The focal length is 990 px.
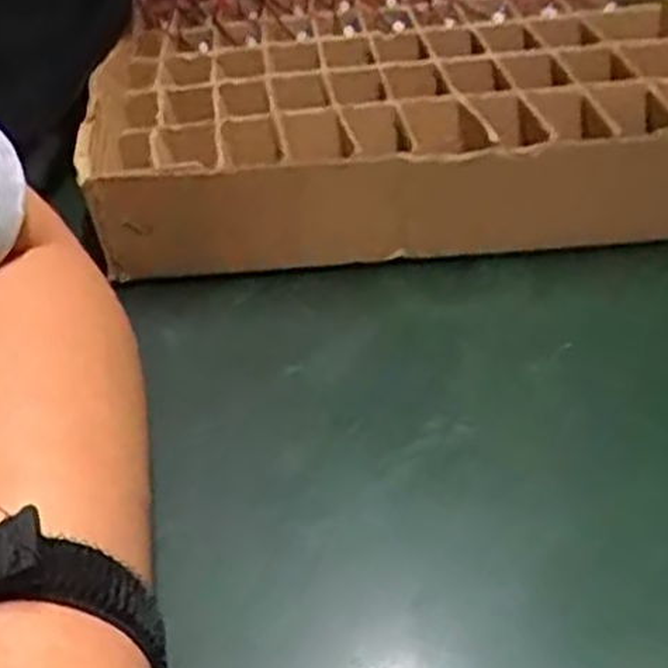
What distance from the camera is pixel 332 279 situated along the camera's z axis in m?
0.458

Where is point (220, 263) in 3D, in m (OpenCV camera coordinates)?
(-0.051, -0.031, 0.446)

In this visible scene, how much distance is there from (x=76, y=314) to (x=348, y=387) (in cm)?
12.3

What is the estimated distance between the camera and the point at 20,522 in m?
0.223

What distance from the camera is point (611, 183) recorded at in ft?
1.433

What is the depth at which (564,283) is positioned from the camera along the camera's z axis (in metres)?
0.441

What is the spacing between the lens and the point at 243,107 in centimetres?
49.8

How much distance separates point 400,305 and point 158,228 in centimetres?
11.0

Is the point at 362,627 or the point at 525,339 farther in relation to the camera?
the point at 525,339

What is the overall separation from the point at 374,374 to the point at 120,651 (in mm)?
202

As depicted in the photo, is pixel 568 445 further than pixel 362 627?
Yes

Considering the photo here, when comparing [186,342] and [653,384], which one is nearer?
[653,384]

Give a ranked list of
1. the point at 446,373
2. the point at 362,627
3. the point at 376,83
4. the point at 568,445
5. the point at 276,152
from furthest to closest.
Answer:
the point at 376,83, the point at 276,152, the point at 446,373, the point at 568,445, the point at 362,627

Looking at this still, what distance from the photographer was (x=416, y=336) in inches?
16.44

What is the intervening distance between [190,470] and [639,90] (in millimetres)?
275

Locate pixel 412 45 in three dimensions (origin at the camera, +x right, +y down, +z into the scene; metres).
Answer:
(0.041, -0.150, 0.539)

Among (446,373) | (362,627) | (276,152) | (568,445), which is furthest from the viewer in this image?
(276,152)

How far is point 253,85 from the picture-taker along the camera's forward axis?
0.513 m

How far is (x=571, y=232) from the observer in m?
0.468

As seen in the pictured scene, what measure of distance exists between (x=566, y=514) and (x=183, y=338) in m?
0.178

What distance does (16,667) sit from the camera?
7.76 inches

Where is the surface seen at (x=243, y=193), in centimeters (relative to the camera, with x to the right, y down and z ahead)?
(-3.8, -5.9, 42.5)

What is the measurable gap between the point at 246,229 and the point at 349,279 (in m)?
0.052
